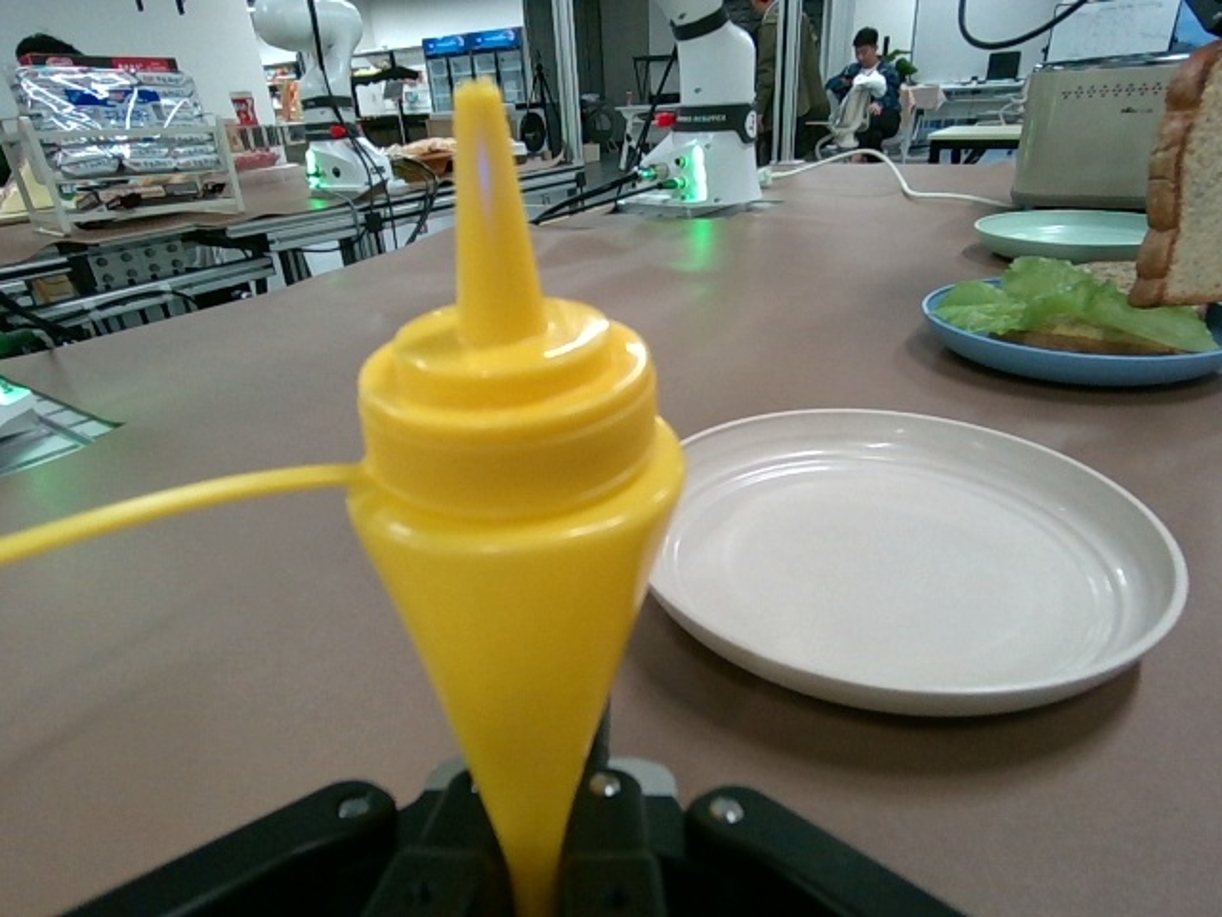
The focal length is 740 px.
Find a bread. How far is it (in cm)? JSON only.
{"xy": [1177, 258], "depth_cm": 44.2}
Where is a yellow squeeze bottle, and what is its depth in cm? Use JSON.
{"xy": [516, 491], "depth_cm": 8.7}
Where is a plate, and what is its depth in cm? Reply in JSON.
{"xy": [884, 562], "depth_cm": 29.1}
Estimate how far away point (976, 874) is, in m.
0.181
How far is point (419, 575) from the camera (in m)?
0.090
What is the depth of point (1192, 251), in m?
0.440
